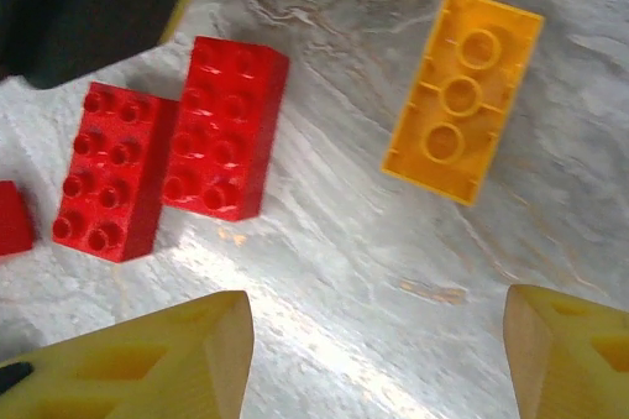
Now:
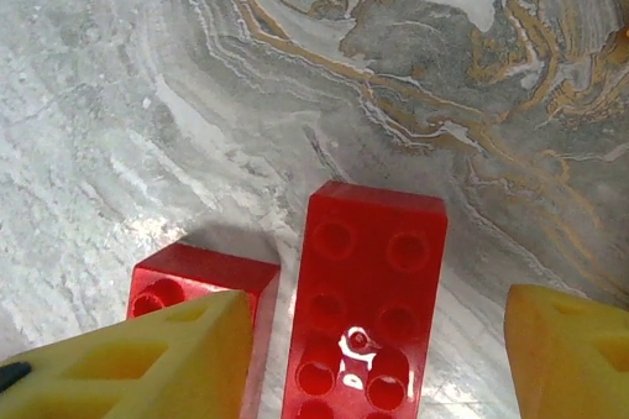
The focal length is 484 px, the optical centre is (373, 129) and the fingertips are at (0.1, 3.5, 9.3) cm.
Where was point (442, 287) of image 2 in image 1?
[284, 116]
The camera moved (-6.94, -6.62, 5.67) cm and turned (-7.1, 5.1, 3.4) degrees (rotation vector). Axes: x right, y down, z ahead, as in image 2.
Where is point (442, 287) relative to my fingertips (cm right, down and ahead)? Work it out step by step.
Same point in image 1: (284, 116)
Lens distortion: small
Without the rotation = (284, 116) rotated by (7.1, -5.1, -3.4) degrees = (235, 61)
Parallax in y = 61 - 287 = -226 px
Pixels from centre = 61 - 129 = -68 px
Depth = (focal length × move down - pixels from centre × move ahead) / parallax = (484 × (-6.62) - (-68) × 5.67) / (-226) = (-3204.08 - (-385.56)) / (-226) = -2818.52 / (-226) = 12.5 cm
Right of the camera = (x - centre x) × depth / focal length = (442 - 373) × 12.5 / 484 = 1.8 cm
Down from the camera = (y - centre y) × depth / focal length = (287 - 129) × 12.5 / 484 = 4.1 cm
From the fingertips = (right, down, depth) - fingertips = (1.8, 4.1, 12.5) - (0.1, 3.5, 9.3) = (1.7, 0.6, 3.2) cm
Would closing now pinch that exact spot? no
